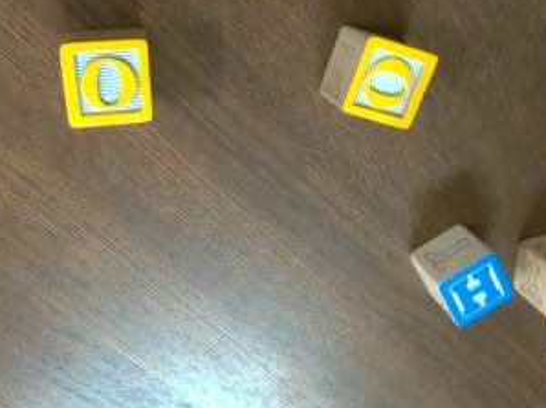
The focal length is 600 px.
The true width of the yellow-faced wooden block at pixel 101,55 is 3.0 cm.
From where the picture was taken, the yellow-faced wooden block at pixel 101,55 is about 20.7 cm away.
